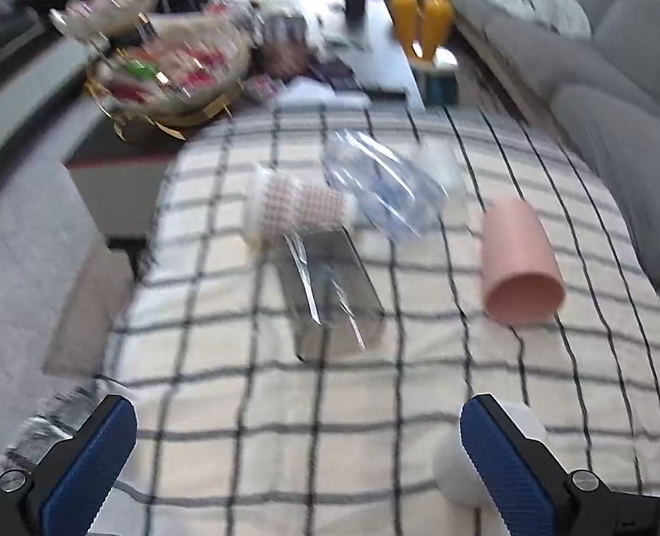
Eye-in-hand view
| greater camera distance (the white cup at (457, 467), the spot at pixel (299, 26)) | The spot at pixel (299, 26) |
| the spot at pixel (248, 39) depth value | 25.3 inches |
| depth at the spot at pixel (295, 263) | 11.4 inches |
